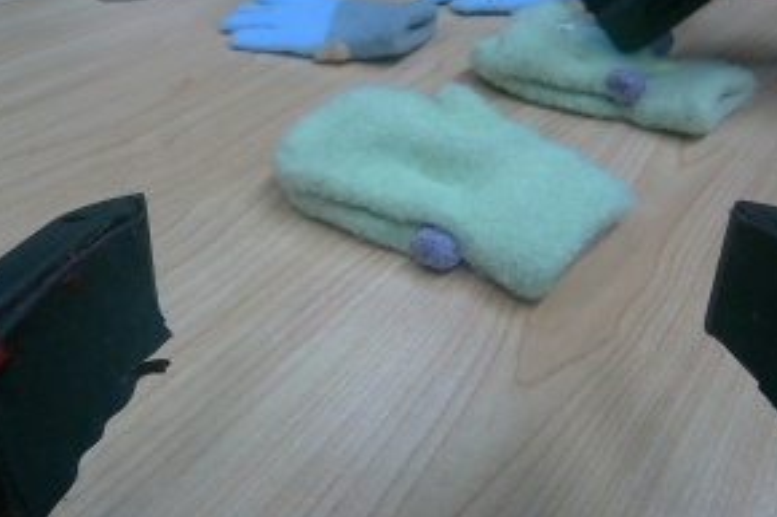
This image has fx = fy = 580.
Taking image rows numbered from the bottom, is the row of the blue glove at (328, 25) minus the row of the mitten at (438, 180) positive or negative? positive
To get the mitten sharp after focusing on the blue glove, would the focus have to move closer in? yes
